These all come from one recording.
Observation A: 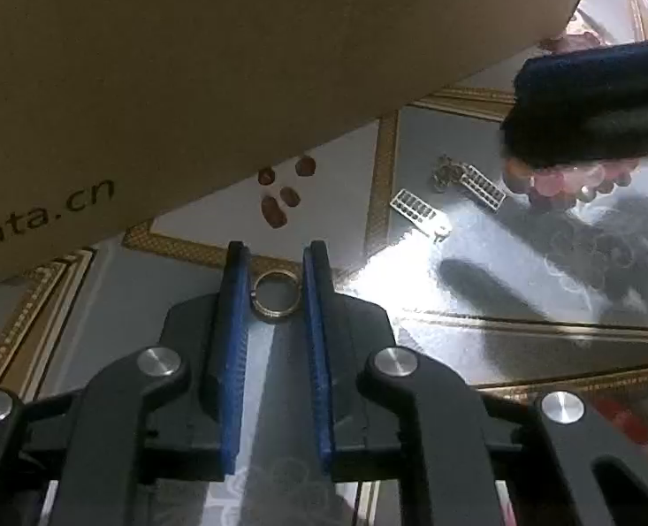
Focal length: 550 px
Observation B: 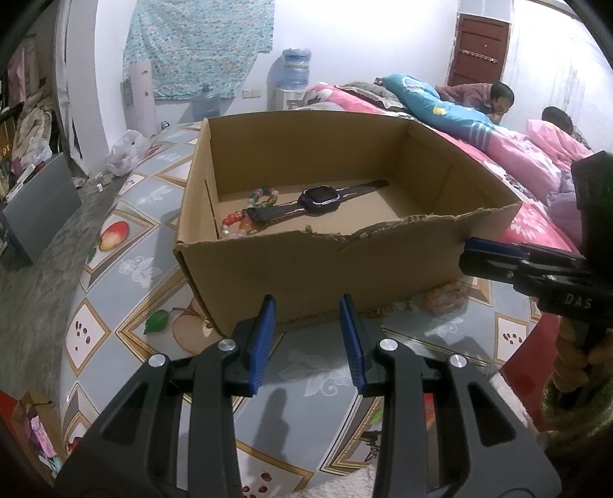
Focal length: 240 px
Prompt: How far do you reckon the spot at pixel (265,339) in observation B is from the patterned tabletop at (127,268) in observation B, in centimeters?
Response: ~21.3 cm

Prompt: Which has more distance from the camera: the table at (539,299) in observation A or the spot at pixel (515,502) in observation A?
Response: The table at (539,299) in observation A

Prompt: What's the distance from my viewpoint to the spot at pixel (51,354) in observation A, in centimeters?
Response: ~11.5 cm

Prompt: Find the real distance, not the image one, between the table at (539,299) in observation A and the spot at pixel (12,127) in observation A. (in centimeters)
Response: ~13.2 cm

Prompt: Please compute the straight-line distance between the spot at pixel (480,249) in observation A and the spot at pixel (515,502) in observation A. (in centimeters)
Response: ~8.1 cm

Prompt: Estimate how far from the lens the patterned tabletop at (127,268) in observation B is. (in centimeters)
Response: ~20.2 cm

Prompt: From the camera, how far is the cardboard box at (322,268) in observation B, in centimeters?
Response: ~12.7 cm

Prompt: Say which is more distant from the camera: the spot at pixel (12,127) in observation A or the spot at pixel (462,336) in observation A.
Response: The spot at pixel (462,336) in observation A

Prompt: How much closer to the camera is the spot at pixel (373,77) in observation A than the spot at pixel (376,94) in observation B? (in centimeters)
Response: 58.7 cm

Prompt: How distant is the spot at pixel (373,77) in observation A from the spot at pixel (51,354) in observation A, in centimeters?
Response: ~11.0 cm

